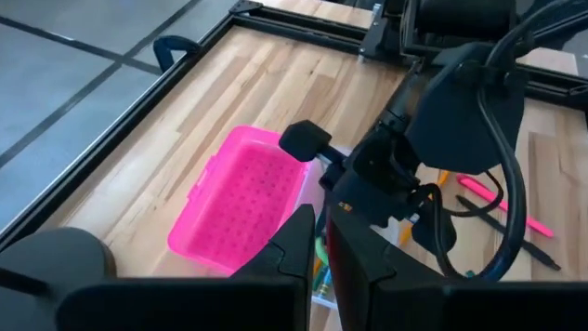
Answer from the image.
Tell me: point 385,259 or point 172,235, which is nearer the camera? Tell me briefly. Point 385,259, I think.
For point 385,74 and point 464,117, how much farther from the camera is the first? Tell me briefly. About 17.1 inches.
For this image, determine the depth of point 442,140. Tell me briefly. The depth is 7.7 inches.
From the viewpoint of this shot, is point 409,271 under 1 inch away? no
